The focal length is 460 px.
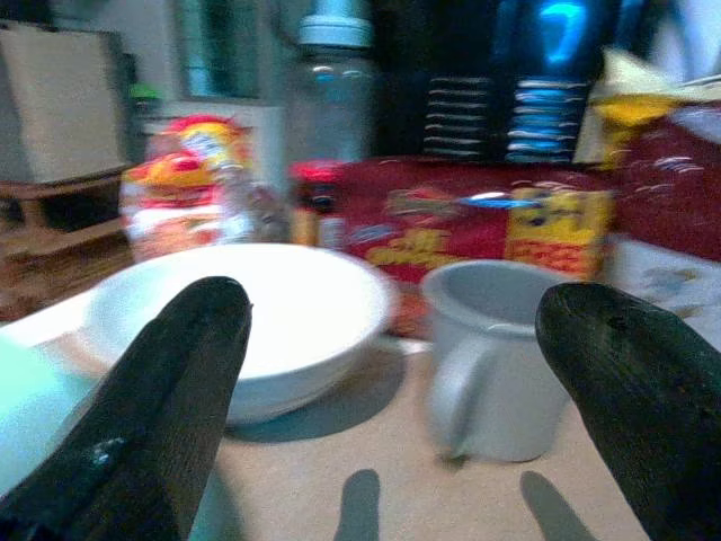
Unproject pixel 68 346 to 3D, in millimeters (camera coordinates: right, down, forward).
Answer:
(-199, 55, 308)

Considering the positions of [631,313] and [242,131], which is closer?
[631,313]

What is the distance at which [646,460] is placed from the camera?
7.0 cm

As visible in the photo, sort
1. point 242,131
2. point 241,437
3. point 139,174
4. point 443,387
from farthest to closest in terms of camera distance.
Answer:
point 242,131 > point 139,174 > point 241,437 > point 443,387

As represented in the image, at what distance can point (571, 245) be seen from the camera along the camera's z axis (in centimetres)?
27.0

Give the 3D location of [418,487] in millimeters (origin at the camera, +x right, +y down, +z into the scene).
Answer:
(26, 101, 207)

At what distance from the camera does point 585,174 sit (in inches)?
10.98

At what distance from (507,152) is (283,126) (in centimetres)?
22.7

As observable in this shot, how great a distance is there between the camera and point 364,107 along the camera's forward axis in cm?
42.8

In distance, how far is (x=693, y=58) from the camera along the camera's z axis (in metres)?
0.397

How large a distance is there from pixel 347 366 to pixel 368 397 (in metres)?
0.058

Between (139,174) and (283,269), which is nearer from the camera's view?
(283,269)

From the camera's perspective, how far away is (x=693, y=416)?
0.197 feet

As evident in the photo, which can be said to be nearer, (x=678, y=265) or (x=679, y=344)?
(x=679, y=344)

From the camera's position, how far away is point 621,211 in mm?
259

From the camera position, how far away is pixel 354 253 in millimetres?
326

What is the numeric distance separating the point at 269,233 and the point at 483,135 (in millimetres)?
238

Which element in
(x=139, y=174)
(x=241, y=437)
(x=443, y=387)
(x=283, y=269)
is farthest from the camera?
(x=139, y=174)

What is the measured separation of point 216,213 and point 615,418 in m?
0.347

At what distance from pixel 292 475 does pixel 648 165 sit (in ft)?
0.820

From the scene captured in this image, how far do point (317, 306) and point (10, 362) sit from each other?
0.561ft

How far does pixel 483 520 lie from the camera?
0.630 ft

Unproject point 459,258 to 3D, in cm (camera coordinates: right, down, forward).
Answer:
(6.3, -0.4, 29.6)
